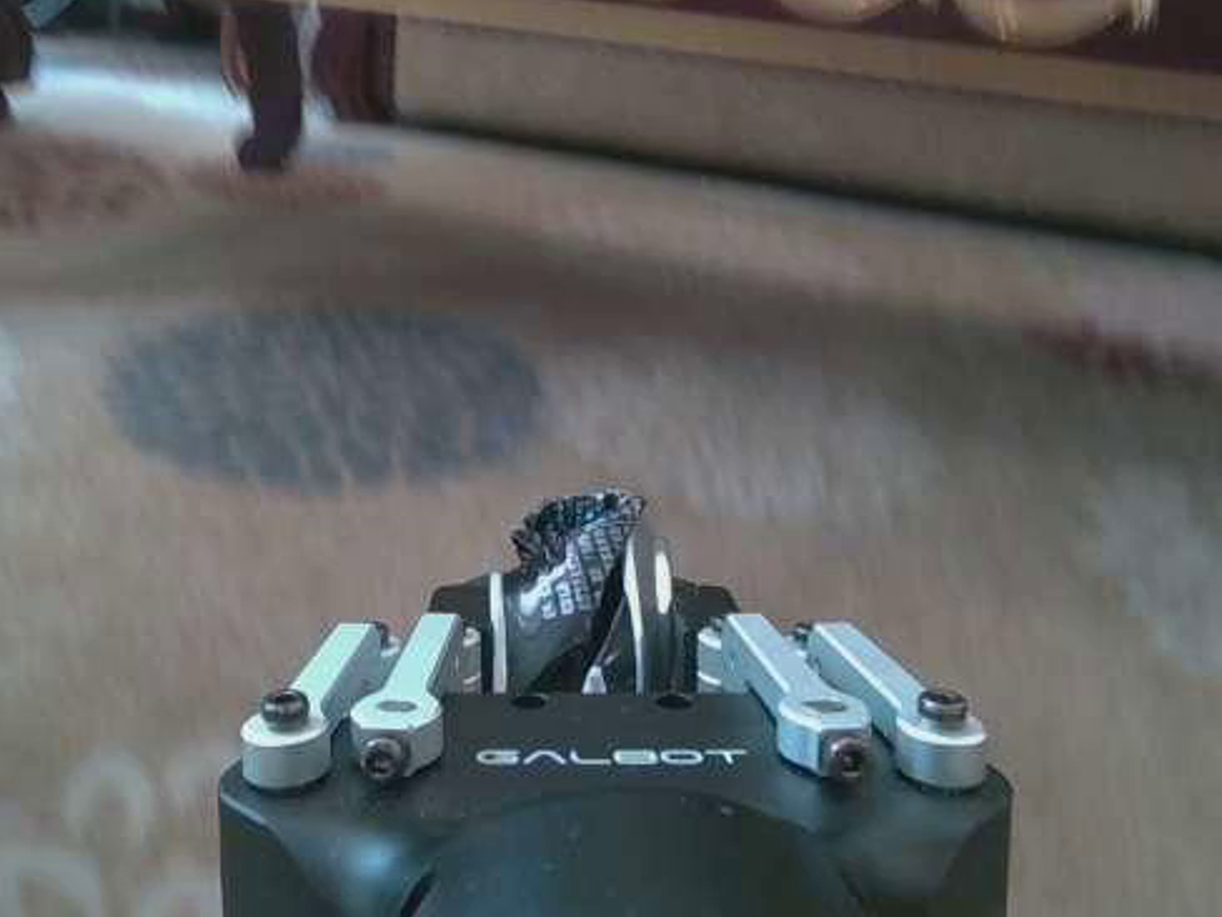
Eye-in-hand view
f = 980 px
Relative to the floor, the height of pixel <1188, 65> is thirteen inches.
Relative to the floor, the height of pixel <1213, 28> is fourteen inches.
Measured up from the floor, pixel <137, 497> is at zero inches.
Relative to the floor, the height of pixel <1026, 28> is thirteen inches.
